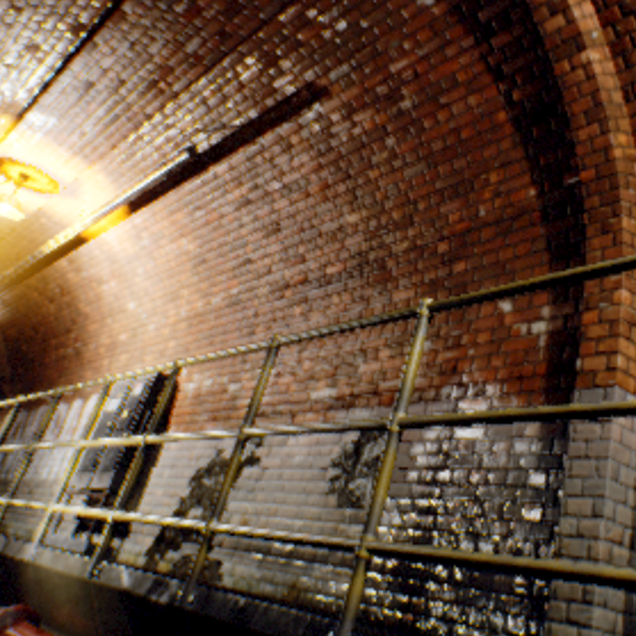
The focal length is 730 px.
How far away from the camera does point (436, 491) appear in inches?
184

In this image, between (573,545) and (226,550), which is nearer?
(573,545)

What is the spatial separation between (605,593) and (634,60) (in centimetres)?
285

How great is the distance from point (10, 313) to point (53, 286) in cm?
263

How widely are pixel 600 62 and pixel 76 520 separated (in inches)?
325

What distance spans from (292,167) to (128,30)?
5.61 feet

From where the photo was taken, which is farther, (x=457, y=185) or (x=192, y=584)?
(x=457, y=185)

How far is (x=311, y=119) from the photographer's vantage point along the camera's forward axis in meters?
6.22

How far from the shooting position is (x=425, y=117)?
5270 mm

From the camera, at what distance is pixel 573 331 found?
416 cm

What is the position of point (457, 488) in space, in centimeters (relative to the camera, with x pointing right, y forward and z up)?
(88, 454, -104)

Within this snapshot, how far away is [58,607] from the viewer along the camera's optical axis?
544 cm

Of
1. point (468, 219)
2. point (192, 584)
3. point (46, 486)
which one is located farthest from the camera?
point (46, 486)

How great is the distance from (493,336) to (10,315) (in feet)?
39.3

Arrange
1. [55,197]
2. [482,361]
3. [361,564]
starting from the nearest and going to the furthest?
[361,564] → [482,361] → [55,197]

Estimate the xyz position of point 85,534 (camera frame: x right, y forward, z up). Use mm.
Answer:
(-2461, 9344, -2371)

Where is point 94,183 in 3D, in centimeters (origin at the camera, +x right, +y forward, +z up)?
(-254, 938, 166)

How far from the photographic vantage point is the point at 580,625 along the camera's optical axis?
323 centimetres

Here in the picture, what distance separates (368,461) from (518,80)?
2.82 metres

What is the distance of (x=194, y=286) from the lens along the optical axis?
8.88m

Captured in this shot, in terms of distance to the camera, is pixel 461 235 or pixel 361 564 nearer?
pixel 361 564

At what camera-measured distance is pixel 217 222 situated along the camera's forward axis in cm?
810

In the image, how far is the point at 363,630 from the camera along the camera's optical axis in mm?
2659
